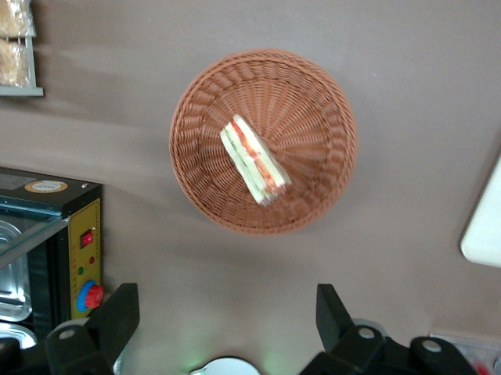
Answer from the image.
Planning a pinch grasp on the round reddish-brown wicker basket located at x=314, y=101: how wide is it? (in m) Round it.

~0.29 metres

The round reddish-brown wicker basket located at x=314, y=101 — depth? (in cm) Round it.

~49 centimetres

